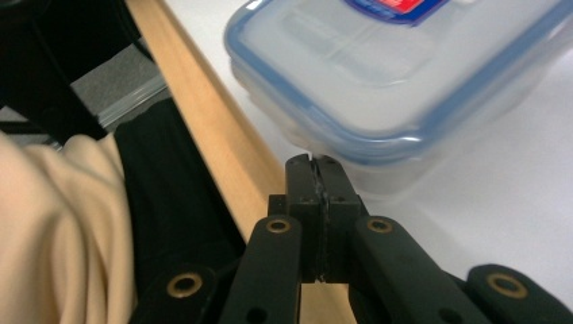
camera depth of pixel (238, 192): 16.3 centimeters
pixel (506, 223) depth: 11.8 centimeters
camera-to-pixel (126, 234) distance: 24.5 centimeters
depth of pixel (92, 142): 32.1 centimeters
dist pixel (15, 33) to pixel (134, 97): 99.3 centimeters
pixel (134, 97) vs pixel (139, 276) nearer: pixel (139, 276)
